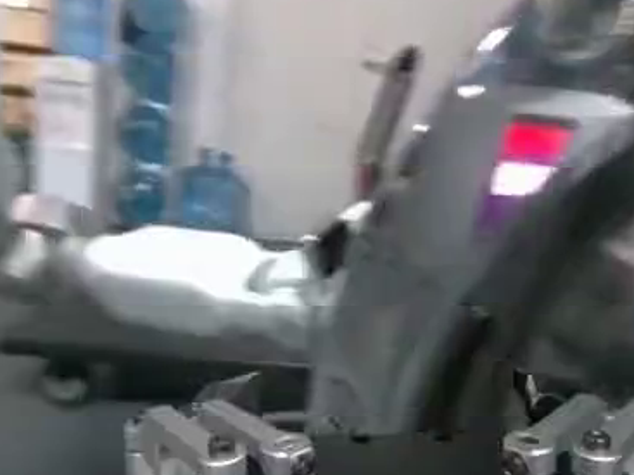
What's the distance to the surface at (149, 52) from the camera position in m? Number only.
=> 2.61
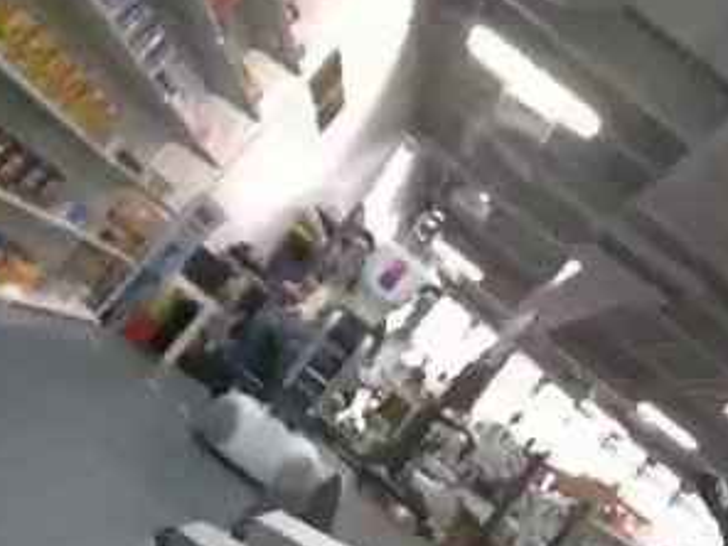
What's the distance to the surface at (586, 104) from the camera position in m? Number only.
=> 5.47
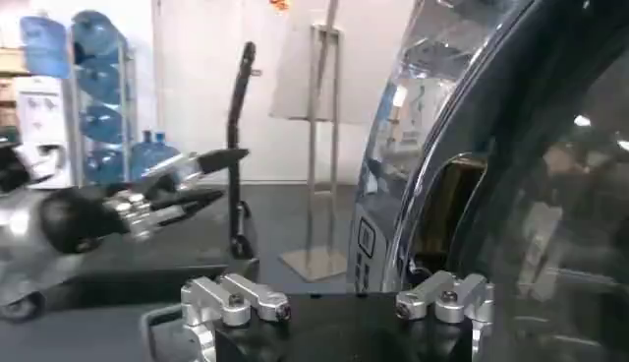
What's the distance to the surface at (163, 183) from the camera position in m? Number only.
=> 0.33
